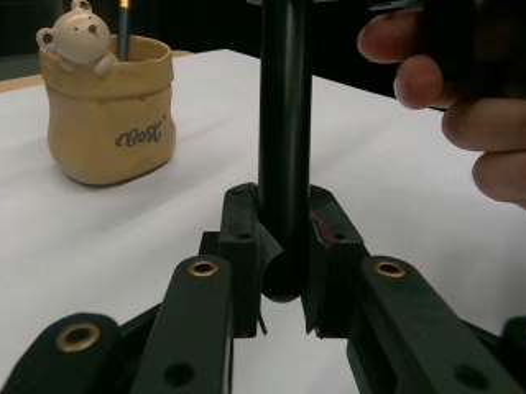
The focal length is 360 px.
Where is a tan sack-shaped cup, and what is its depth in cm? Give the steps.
Location: (109, 115)
Endpoints: (48, 97), (170, 84)
Size in the image = √((170 - 48)² + (97 - 84)²) = 123 px
True size ≈ 7.2 cm
Distance from the camera = focal length × true size / size in the image = 360 × 7.2 / 123 = 21.1 cm
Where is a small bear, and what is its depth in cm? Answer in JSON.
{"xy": [73, 38], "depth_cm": 17.3}
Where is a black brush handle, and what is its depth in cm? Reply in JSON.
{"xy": [285, 123], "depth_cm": 7.3}
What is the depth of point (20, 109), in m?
0.319
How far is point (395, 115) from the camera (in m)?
0.382
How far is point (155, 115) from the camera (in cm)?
22.6
